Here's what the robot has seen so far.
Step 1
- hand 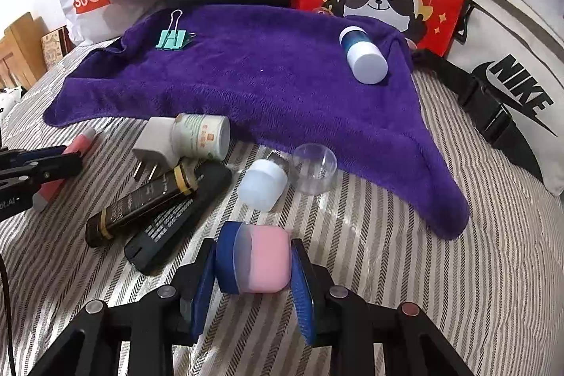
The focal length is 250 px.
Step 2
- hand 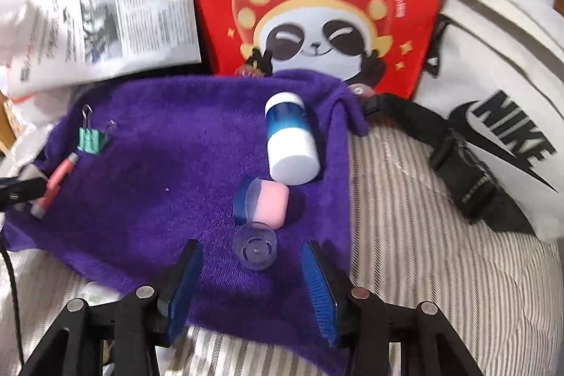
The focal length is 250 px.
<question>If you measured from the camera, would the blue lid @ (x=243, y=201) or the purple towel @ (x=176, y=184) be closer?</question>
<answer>blue lid</answer>
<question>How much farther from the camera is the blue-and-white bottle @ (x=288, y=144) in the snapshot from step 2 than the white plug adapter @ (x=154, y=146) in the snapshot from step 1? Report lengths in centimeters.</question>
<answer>2.6</answer>
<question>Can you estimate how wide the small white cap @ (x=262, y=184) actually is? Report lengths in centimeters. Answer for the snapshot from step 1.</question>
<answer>2.3</answer>
